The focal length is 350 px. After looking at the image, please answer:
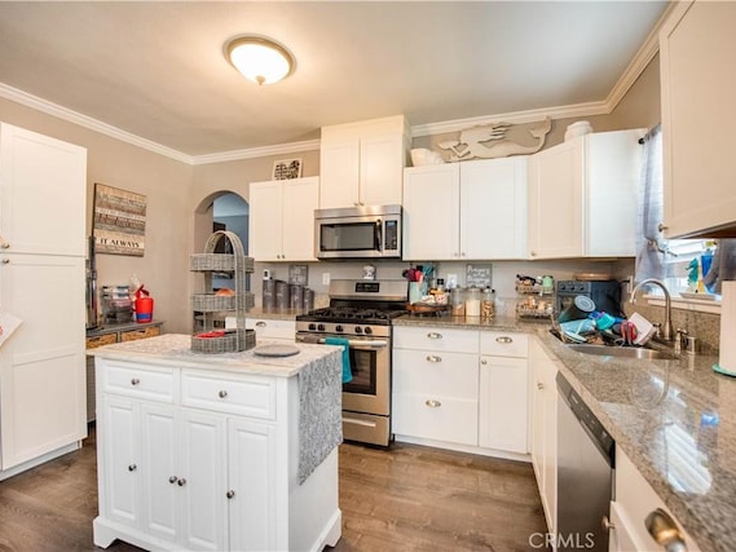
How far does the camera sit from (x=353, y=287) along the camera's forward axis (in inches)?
126

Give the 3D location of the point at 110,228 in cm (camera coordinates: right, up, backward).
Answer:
(-235, 44, -327)

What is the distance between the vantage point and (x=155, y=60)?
87.5 inches

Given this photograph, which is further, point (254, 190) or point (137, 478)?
point (254, 190)

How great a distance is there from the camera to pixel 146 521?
1521mm

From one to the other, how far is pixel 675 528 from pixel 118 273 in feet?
13.2

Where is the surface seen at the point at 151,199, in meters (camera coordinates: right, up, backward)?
(-2.22, 0.79, -3.66)

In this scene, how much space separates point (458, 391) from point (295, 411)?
57.1 inches

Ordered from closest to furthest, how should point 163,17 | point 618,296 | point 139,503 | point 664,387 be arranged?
1. point 664,387
2. point 139,503
3. point 163,17
4. point 618,296

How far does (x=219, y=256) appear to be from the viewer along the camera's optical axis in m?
1.47

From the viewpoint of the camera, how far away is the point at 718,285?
1372 millimetres

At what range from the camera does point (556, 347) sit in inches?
64.2

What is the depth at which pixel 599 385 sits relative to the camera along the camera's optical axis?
3.42 feet

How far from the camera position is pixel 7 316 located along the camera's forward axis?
2143mm

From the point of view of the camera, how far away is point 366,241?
2914 millimetres

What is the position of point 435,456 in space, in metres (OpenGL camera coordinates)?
(0.48, -1.27, -2.42)

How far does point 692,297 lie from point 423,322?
4.78 ft

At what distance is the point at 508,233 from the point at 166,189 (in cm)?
352

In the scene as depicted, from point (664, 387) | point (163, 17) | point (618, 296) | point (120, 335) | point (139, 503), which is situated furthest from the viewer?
point (120, 335)

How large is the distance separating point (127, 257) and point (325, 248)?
1.99 metres

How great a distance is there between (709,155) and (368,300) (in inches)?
97.0

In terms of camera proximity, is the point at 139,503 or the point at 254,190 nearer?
the point at 139,503

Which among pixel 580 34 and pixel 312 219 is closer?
pixel 580 34
